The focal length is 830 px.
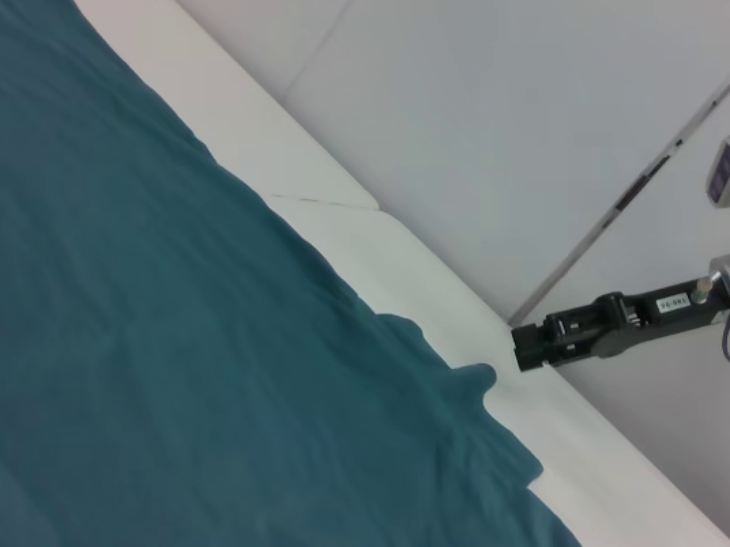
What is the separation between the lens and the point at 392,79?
895 mm

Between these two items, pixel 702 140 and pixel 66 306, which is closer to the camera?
pixel 66 306

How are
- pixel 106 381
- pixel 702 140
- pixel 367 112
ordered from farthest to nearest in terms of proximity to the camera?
pixel 367 112, pixel 702 140, pixel 106 381

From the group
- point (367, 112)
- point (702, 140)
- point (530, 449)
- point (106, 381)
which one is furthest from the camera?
point (367, 112)

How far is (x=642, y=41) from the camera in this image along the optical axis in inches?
30.16

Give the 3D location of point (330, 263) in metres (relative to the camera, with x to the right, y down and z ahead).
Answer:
(-0.027, -0.008, 0.653)

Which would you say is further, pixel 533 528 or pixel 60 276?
pixel 533 528

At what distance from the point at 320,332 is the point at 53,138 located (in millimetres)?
202

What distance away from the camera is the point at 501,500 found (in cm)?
49.7

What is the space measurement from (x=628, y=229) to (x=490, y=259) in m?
0.142

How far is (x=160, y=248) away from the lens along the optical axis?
1.595ft

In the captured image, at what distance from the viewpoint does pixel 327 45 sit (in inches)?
36.66

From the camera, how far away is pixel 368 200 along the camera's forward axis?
34.49 inches

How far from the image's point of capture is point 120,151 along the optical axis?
0.559 meters

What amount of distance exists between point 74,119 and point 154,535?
13.11 inches

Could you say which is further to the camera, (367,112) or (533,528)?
(367,112)

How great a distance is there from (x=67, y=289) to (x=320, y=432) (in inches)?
5.74

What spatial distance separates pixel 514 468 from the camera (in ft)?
1.795

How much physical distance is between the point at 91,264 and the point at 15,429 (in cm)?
13.6

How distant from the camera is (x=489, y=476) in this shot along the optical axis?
50.8cm

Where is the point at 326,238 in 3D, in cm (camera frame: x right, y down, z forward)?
(-3.3, -2.9, 69.4)

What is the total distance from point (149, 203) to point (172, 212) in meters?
0.016

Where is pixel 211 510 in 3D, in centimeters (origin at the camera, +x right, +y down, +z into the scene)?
(-6.2, 9.6, 33.9)
